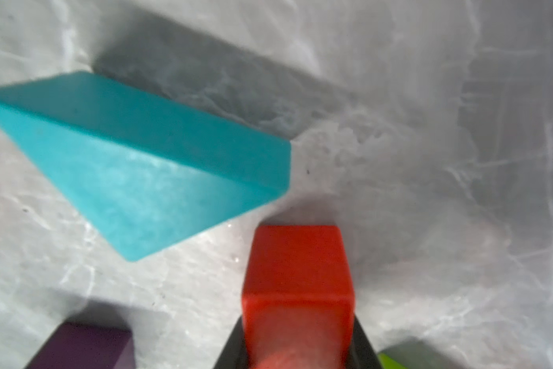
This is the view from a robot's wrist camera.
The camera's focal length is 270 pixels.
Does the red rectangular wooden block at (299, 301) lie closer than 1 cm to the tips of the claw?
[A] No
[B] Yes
[A]
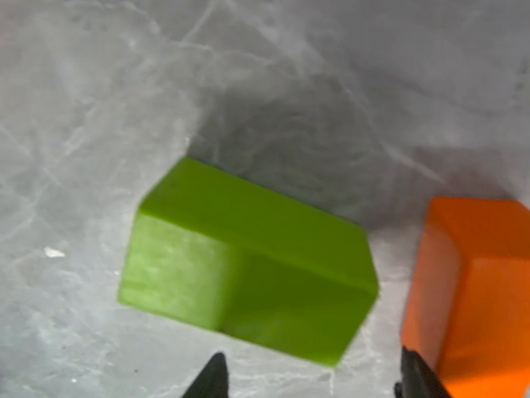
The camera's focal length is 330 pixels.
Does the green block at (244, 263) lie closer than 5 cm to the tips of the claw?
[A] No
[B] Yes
[B]
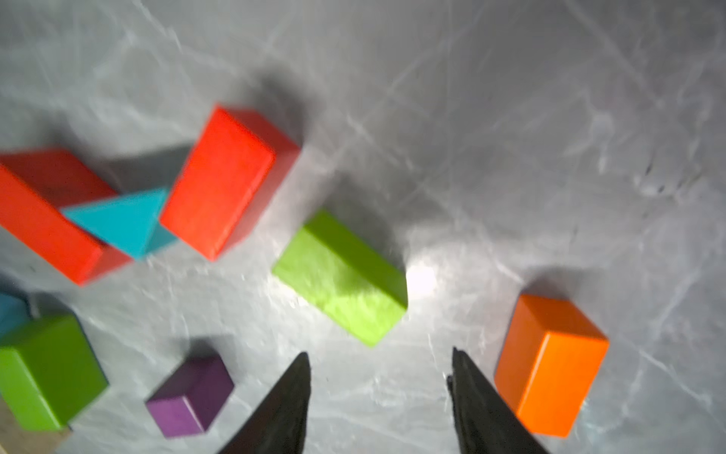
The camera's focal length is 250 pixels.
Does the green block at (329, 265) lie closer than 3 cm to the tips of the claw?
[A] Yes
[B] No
[B]
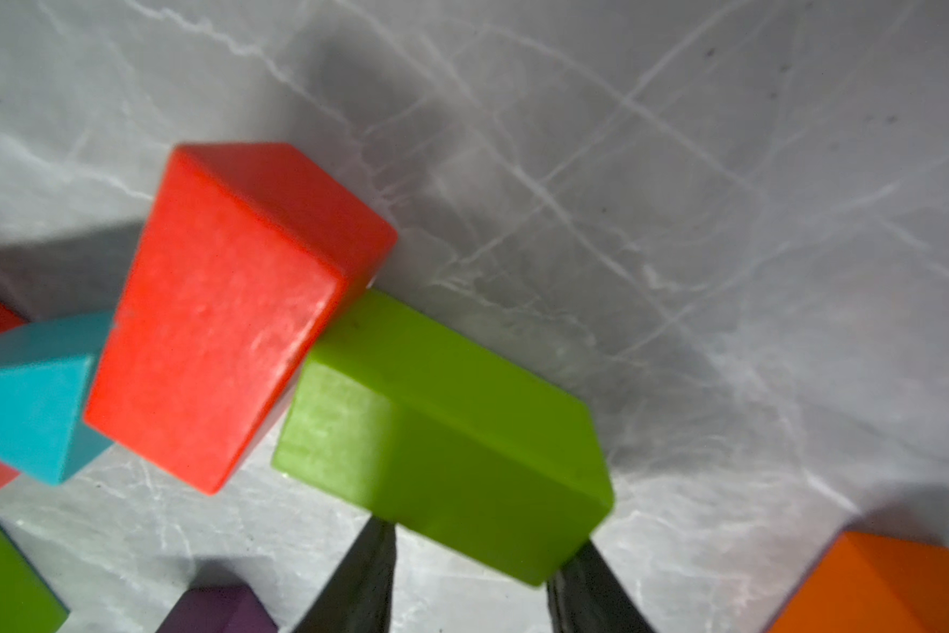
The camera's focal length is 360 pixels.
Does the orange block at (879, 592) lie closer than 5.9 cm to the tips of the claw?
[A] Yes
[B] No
[B]
